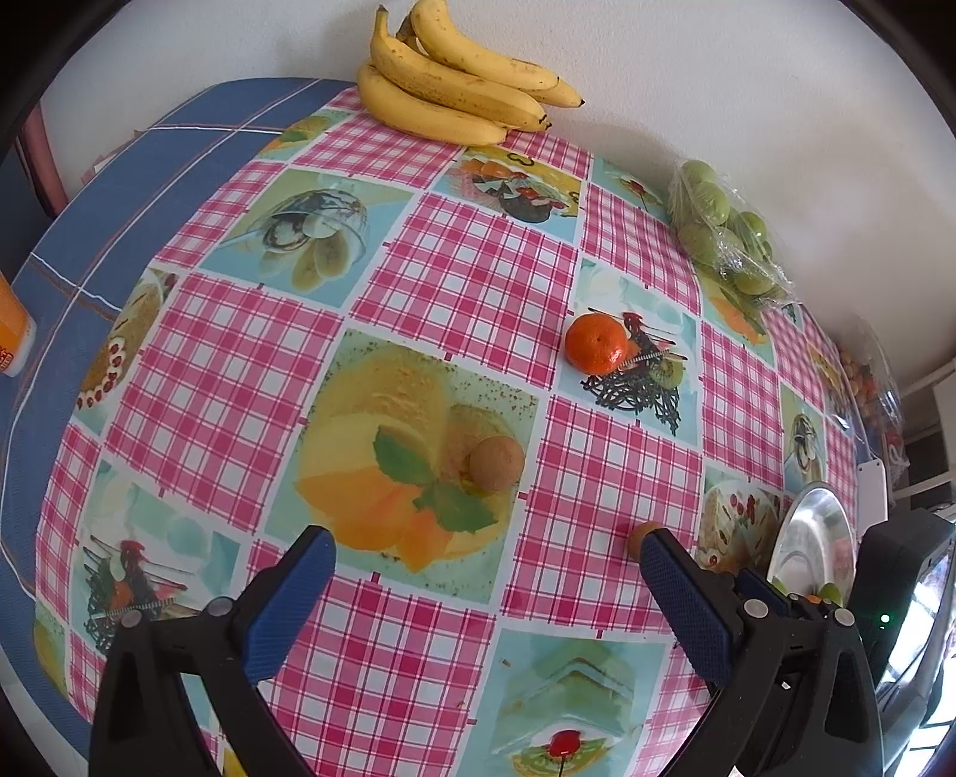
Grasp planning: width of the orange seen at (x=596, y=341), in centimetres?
Close to 4 centimetres.
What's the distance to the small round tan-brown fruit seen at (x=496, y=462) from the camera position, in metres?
Roughly 0.17 metres from the viewpoint.
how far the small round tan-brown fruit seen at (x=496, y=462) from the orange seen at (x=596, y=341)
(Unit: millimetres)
That's roughly 91 millimetres.
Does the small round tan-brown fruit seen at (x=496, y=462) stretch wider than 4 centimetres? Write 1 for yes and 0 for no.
0
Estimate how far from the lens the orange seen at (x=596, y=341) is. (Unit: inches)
It's roughly 8 inches from the lens.
